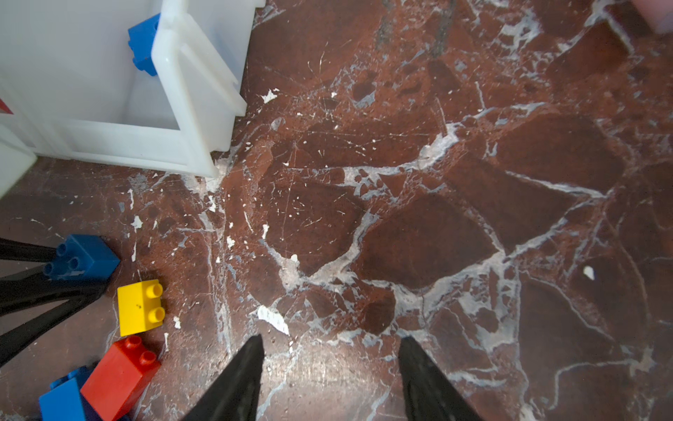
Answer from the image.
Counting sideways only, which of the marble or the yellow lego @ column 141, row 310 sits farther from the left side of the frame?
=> The marble
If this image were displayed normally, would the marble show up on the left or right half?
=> Right
